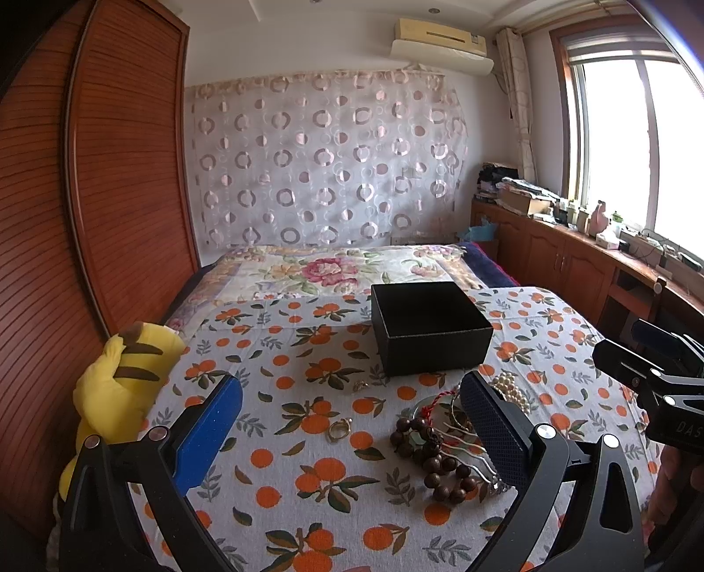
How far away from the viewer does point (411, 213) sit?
215.0cm

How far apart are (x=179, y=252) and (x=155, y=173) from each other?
1.305 feet

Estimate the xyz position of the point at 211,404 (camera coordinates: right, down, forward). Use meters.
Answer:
(-0.051, 0.038, 0.084)

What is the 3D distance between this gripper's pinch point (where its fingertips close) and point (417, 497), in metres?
0.140

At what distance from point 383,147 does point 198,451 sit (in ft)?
7.313

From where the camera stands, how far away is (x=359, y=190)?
2.045m

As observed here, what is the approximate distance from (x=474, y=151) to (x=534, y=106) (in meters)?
0.746

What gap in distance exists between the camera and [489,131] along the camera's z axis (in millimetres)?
1835

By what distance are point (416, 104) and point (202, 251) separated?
7.211 feet

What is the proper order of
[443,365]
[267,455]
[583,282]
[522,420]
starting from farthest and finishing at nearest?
[583,282]
[443,365]
[267,455]
[522,420]

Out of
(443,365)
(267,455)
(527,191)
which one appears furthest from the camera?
(527,191)

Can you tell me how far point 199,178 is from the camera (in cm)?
182.0

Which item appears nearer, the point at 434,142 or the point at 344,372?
the point at 344,372

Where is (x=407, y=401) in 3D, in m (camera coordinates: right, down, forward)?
(0.059, 0.106, 0.266)

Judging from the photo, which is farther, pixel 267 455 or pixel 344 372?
pixel 344 372

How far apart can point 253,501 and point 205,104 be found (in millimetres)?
2478

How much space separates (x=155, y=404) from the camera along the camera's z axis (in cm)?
24.3

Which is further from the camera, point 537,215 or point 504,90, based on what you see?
point 504,90

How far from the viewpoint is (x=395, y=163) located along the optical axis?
1954mm

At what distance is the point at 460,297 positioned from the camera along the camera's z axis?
36.0 cm

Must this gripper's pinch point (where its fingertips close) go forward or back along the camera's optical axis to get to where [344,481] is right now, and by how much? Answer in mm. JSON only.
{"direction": "forward", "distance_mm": 57}

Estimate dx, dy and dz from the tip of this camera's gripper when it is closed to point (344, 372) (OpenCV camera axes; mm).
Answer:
(-8, 50, 178)

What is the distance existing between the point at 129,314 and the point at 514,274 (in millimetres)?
2181

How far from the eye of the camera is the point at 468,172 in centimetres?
201.2

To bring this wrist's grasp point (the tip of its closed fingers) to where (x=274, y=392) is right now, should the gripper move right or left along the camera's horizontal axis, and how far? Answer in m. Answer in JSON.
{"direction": "left", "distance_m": 0.085}

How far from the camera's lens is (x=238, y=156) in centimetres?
179.6

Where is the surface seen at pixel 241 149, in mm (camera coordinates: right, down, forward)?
(-872, -1187, 1771)
